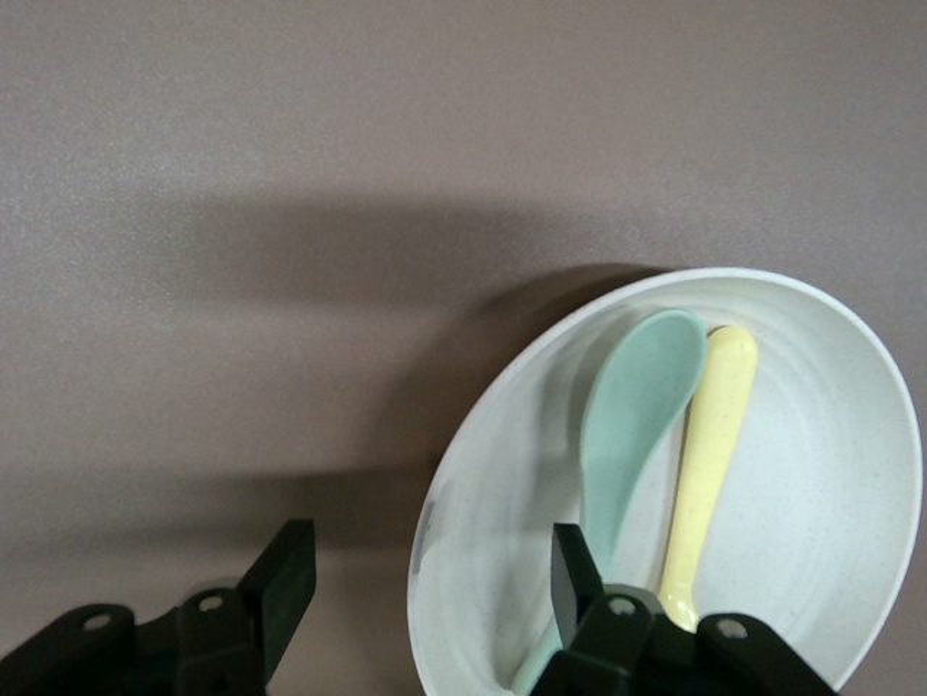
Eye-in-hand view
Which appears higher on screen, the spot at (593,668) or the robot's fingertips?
In the frame, the robot's fingertips appear higher than the spot at (593,668).

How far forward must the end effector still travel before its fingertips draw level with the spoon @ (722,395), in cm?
Roughly 4.0 cm ahead of the tips.

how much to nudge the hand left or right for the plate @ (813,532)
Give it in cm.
Something like 15.5 cm to the right.

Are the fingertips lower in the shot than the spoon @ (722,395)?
Yes.

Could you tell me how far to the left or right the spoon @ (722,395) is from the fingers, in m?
It's 0.101 m to the right.

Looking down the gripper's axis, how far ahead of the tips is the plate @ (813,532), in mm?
68 mm more.

